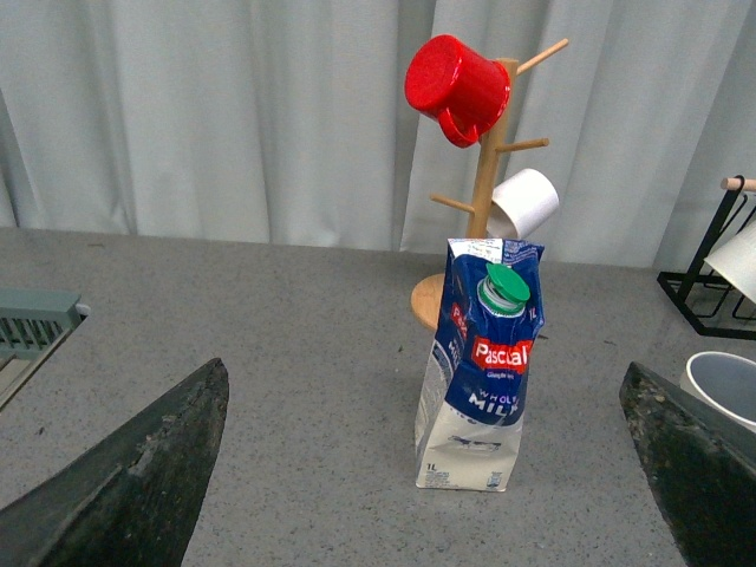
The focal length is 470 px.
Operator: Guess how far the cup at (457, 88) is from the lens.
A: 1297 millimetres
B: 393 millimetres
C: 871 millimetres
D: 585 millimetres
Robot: B
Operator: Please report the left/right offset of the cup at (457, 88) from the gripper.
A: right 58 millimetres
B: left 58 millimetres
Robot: A
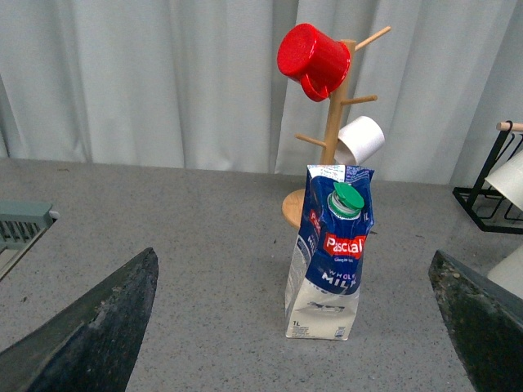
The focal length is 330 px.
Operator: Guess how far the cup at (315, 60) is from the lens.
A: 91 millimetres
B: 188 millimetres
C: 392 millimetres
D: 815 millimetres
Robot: C
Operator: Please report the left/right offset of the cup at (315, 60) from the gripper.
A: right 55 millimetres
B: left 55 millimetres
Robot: A
